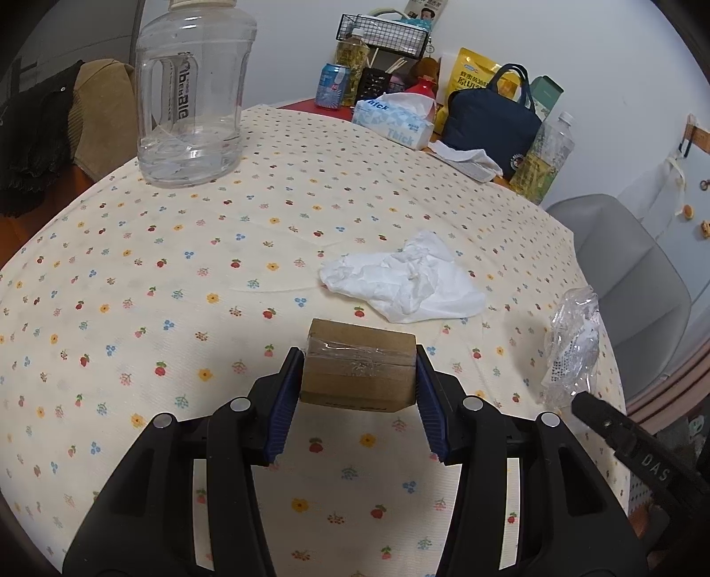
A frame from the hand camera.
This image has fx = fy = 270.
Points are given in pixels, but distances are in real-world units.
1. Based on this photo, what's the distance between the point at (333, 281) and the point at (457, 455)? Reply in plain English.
Around 122 mm, point to point.
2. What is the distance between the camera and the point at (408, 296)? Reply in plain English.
Maybe 164 mm.
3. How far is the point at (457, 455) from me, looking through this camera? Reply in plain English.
Roughly 64 mm.
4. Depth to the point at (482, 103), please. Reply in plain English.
I'd say 458 mm.
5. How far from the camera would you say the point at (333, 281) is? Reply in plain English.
166 mm or so.
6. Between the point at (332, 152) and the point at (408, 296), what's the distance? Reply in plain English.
Somewhere around 266 mm.
